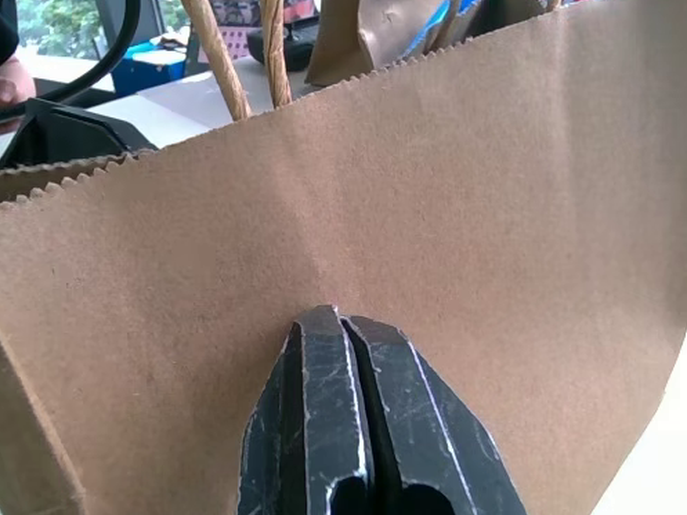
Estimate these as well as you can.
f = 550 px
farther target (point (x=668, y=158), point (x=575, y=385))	point (x=668, y=158)
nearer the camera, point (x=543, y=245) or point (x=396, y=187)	point (x=396, y=187)
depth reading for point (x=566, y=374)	15 cm
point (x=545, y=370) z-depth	15 cm
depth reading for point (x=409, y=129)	12 cm
